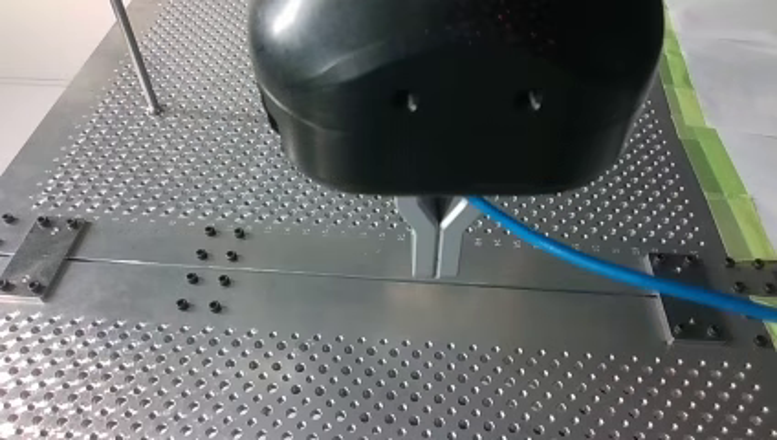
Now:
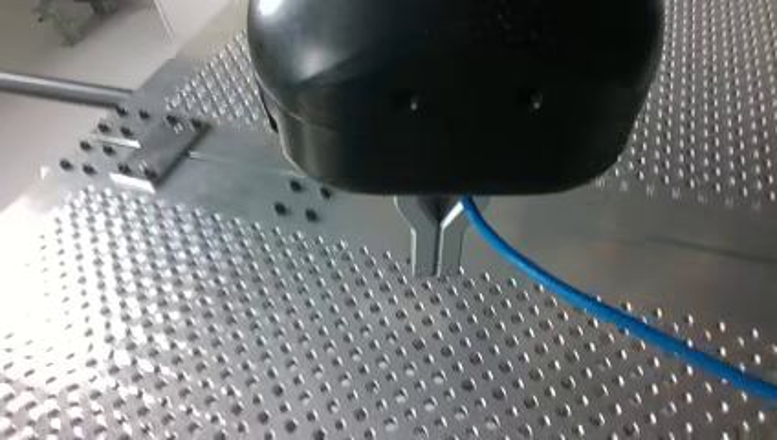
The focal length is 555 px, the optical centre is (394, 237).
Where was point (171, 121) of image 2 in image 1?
[43, 223]
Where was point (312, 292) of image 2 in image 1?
[233, 384]
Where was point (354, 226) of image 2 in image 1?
[260, 312]
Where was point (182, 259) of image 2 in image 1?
[95, 374]
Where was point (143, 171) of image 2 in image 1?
[28, 283]
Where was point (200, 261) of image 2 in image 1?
[115, 373]
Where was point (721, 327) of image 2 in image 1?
[565, 353]
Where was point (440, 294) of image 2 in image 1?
[349, 365]
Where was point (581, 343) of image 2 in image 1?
[469, 387]
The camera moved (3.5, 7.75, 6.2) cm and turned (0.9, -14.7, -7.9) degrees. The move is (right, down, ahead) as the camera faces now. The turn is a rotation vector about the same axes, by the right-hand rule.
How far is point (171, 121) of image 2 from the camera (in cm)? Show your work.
Same point in image 1: (43, 223)
Lens distortion: small
Corrected for the turn = (43, 223) rotated by (-0.9, 14.7, 7.9) degrees = (222, 199)
Disparity in y = 199 - 121 = 78 px
Pixels from centre = 199 - 237 = -38 px
Depth = (focal length · move down - pixels from centre · move ahead) / disparity = (555 · 7.75 - (-38) · 6.2) / 78 = (4301.25 - (-235.6)) / 78 = 4536.85 / 78 = 58.2 cm
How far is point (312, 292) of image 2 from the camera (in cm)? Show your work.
Same point in image 1: (233, 384)
Lens distortion: small
Corrected for the turn = (233, 384) rotated by (-0.9, 14.7, 7.9) degrees = (361, 374)
Disparity in y = 374 - 292 = 82 px
Pixels from centre = 374 - 237 = 137 px
Depth = (focal length · move down - pixels from centre · move ahead) / disparity = (555 · 7.75 - 137 · 6.2) / 82 = (4301.25 - 849.4) / 82 = 3451.85 / 82 = 42.1 cm
